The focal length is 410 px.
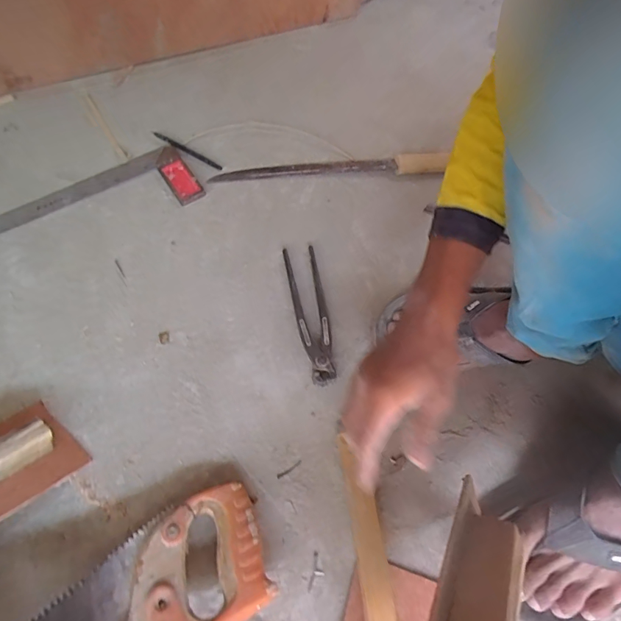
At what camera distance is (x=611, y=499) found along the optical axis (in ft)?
1.226

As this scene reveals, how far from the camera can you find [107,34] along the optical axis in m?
0.713

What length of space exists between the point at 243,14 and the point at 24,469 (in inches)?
33.53

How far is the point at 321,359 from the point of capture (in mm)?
480

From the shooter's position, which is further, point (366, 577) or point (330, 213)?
point (330, 213)

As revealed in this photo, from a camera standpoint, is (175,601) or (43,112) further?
(43,112)

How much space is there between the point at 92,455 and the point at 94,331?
14.8 cm

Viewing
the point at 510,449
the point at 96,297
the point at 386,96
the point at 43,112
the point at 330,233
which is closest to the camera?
the point at 510,449

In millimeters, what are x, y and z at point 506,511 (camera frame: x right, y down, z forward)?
(196, 201, 411)

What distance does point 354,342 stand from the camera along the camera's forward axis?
19.99 inches

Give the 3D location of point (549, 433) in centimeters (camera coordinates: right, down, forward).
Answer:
(27.1, 13.9, 46.7)

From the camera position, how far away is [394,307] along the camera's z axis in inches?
20.08

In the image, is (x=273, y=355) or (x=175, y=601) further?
(x=273, y=355)

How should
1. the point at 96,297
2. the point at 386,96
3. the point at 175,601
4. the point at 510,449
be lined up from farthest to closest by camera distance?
the point at 386,96 → the point at 96,297 → the point at 510,449 → the point at 175,601

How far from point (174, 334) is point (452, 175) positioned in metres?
0.358

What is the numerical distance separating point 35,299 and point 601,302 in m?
0.598

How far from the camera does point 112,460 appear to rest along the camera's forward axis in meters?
0.436

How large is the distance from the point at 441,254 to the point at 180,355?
1.045ft

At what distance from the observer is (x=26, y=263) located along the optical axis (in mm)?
539

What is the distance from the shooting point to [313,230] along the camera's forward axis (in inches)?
23.22

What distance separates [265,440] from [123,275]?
0.938 feet

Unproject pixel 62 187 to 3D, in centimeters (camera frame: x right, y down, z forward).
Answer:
(-37.0, -18.3, 61.1)

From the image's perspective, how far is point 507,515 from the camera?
1.328 ft
